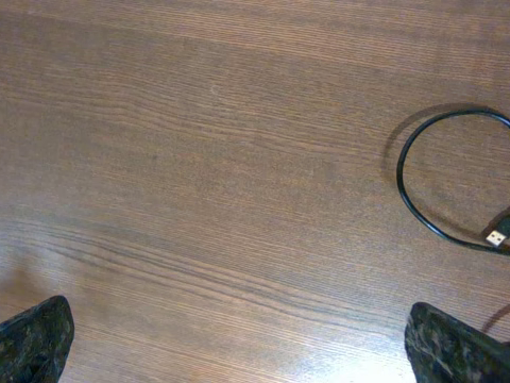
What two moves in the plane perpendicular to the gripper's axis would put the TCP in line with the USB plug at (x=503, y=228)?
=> right 260 mm and down 105 mm
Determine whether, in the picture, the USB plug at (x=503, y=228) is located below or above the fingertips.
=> above
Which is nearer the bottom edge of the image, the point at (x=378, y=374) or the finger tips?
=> the point at (x=378, y=374)
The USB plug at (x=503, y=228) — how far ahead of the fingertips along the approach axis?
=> 226 mm
